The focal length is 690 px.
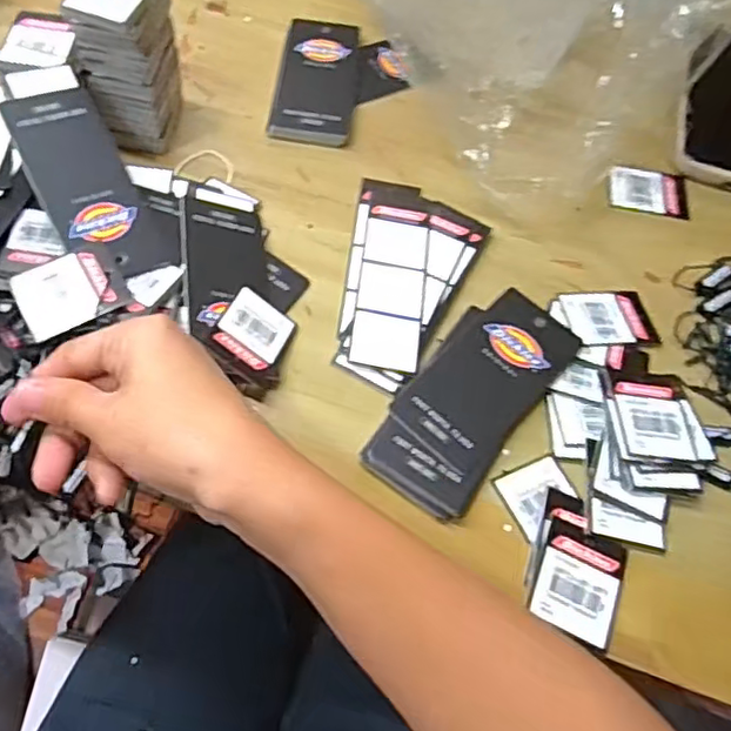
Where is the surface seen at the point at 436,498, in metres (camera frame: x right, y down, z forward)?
(0.032, 0.063, 0.342)

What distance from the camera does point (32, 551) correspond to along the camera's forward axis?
1073 millimetres

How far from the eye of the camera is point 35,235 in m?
0.333

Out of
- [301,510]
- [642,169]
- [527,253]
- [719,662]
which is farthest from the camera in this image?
[642,169]

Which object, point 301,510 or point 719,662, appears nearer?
point 301,510

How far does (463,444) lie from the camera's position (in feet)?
1.155

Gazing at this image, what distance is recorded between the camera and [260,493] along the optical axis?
22.8 centimetres

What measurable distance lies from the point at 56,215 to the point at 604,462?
298mm

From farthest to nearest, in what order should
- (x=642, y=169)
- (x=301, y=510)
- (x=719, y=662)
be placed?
(x=642, y=169), (x=719, y=662), (x=301, y=510)

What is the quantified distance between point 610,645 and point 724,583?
0.225 ft

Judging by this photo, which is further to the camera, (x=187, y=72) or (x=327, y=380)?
(x=187, y=72)

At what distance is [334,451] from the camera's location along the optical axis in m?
0.345

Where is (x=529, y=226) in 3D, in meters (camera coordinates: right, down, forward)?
(0.096, -0.085, 0.439)

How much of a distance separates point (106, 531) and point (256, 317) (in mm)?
859

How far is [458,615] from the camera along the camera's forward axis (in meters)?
0.241

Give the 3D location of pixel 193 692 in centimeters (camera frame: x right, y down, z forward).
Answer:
(-11.9, 22.3, 46.4)

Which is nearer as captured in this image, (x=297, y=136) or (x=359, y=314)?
(x=359, y=314)

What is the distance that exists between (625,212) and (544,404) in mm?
156

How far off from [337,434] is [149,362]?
0.132 metres

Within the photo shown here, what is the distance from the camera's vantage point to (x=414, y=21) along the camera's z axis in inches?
20.37

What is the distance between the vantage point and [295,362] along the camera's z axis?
1.209ft

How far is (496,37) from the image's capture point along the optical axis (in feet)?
1.698

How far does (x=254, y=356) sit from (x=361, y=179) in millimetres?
150
